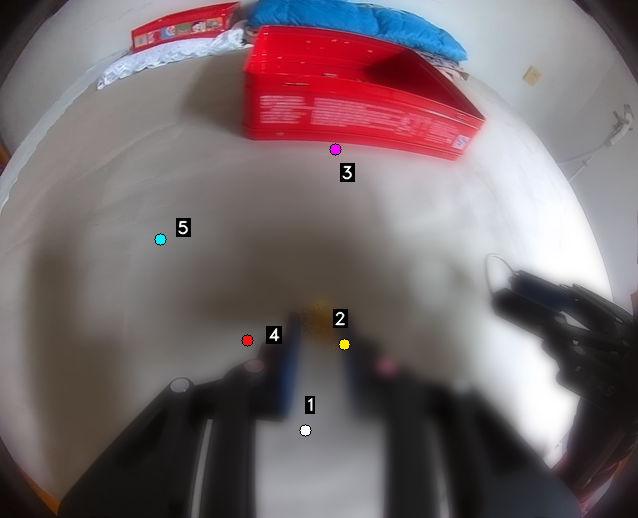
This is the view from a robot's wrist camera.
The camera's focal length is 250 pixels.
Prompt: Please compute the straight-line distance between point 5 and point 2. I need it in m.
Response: 0.139 meters

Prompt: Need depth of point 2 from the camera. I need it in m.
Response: 0.102 meters

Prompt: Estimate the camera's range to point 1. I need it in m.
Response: 0.115 meters

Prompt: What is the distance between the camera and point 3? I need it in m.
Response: 0.208 meters

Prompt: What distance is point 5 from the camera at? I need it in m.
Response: 0.144 meters

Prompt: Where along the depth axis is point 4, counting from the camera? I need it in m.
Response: 0.131 meters

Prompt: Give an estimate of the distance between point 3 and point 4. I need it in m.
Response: 0.177 meters

